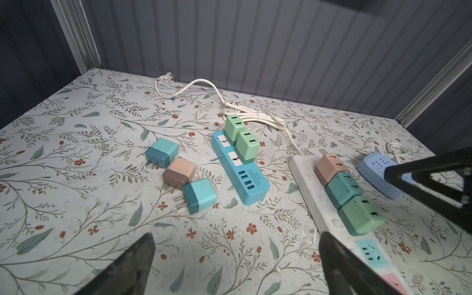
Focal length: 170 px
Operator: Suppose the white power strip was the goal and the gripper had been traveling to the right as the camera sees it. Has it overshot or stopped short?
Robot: stopped short
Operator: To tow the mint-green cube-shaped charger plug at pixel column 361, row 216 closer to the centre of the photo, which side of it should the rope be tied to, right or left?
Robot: left
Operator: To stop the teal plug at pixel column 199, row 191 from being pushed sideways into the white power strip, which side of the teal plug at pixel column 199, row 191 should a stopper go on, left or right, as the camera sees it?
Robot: right
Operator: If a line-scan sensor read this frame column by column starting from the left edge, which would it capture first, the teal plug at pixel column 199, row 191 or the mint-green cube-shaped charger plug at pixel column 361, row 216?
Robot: the teal plug
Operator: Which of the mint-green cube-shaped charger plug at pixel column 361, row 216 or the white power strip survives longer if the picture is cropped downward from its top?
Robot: the mint-green cube-shaped charger plug
